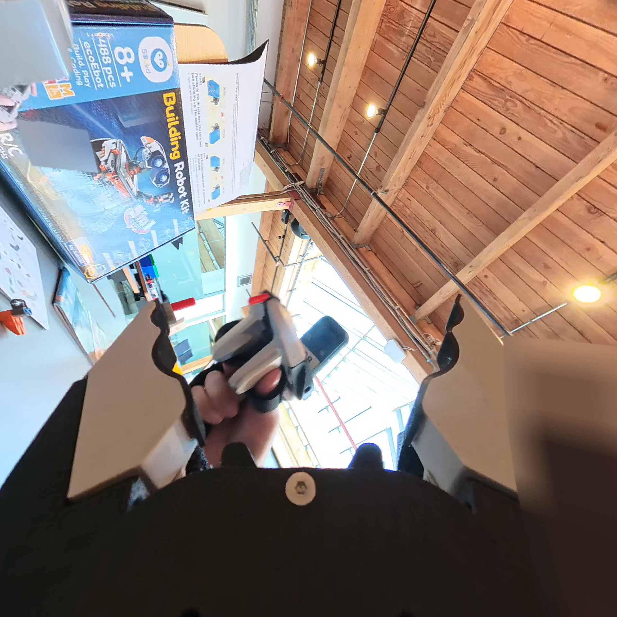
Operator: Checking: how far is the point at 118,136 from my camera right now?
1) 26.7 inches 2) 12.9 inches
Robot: 2) 12.9 inches
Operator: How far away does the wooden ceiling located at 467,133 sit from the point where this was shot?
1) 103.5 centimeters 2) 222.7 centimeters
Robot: 2) 222.7 centimeters
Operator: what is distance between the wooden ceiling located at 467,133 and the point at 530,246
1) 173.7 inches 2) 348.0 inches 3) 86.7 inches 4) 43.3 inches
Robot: 4) 43.3 inches
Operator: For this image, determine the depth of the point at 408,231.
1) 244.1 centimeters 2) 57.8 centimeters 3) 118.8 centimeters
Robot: 1) 244.1 centimeters
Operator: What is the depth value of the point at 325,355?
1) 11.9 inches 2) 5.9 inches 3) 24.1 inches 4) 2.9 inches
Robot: 1) 11.9 inches
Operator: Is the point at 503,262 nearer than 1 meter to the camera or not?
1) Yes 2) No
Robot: 2) No
